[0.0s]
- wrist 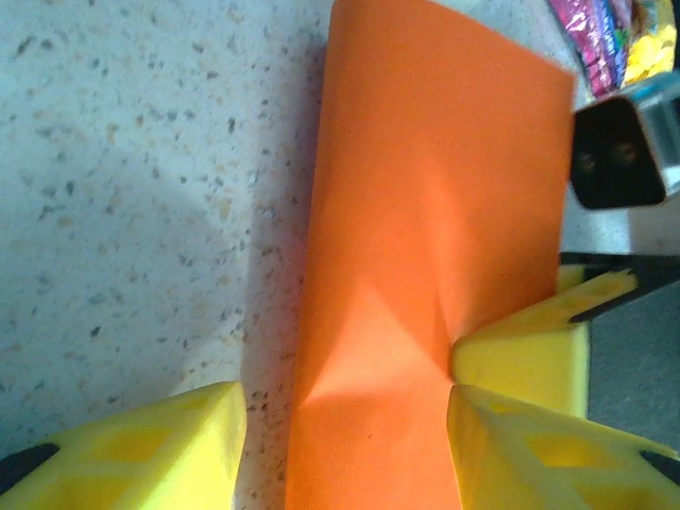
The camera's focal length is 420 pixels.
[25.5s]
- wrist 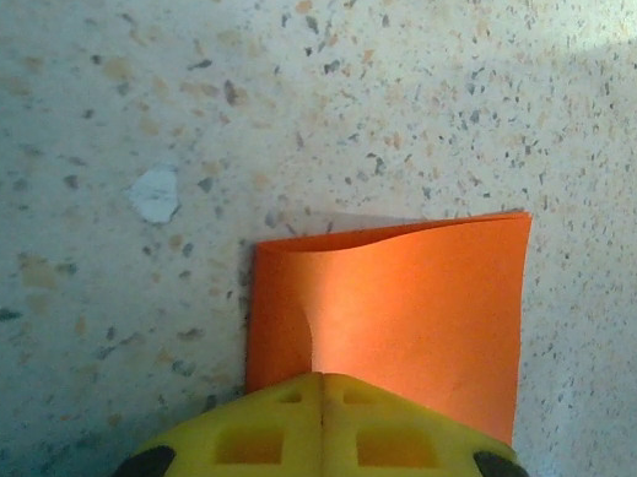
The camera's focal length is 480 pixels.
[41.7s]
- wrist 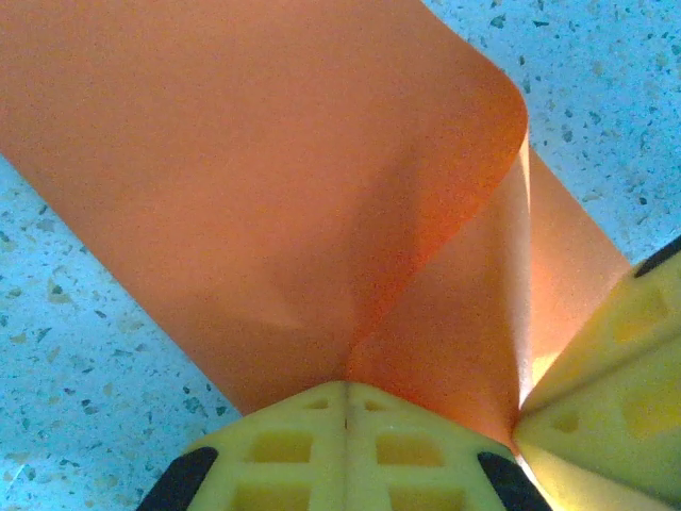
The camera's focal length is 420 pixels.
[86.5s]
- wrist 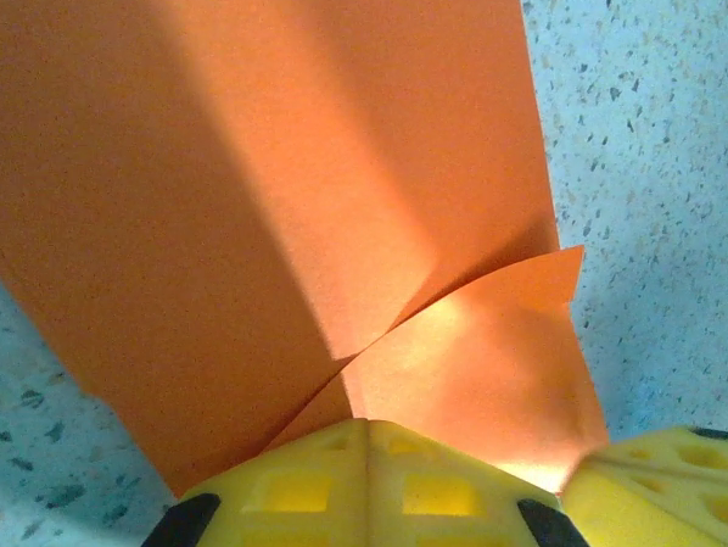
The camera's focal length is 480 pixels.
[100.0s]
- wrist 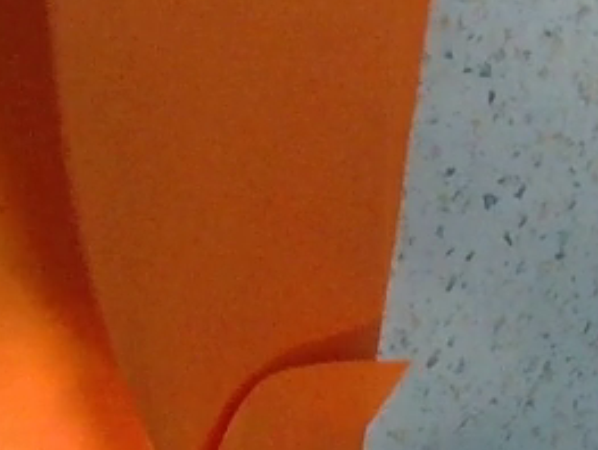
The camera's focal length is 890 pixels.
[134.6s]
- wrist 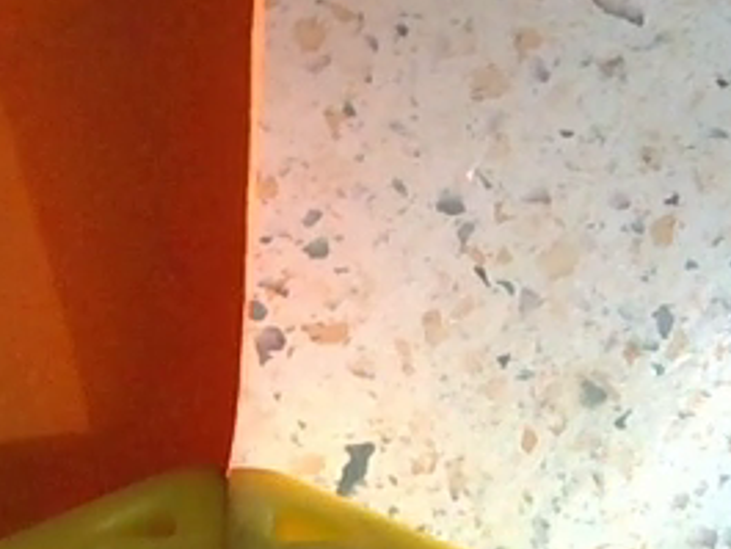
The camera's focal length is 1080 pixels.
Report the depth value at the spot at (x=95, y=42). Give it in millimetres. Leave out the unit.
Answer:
100
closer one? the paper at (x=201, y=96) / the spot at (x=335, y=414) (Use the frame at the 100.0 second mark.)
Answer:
paper at (x=201, y=96)
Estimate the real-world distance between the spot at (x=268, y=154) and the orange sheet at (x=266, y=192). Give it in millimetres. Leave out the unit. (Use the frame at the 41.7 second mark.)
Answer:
9
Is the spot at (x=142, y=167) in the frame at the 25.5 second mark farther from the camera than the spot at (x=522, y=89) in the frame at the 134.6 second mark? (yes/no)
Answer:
No
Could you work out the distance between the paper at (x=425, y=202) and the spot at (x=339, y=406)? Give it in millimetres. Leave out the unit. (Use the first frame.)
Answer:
65
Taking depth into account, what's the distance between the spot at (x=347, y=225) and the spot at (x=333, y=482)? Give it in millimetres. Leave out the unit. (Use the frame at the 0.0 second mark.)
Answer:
73
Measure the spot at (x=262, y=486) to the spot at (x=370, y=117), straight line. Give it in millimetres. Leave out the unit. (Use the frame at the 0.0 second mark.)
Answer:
109
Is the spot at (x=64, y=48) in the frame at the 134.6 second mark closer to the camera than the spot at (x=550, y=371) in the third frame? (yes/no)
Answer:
No
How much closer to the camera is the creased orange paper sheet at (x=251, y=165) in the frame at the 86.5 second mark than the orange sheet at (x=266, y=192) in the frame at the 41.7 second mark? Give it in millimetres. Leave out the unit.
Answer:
25
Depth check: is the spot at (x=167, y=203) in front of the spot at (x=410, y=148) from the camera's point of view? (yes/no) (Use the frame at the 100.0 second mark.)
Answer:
Yes
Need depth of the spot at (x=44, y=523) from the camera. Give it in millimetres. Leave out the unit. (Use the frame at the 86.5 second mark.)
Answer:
65
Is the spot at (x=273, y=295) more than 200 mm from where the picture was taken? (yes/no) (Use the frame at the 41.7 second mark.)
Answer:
No
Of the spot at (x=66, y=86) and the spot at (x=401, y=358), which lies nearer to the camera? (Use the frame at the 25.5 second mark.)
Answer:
spot at (x=66, y=86)
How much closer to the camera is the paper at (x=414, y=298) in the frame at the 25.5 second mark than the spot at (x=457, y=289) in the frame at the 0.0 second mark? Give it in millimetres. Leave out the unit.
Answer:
24
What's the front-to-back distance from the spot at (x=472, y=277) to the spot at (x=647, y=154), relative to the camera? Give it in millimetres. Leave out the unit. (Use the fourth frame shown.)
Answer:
32
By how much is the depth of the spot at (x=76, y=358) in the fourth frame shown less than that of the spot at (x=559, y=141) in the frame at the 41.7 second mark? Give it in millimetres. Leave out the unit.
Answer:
45
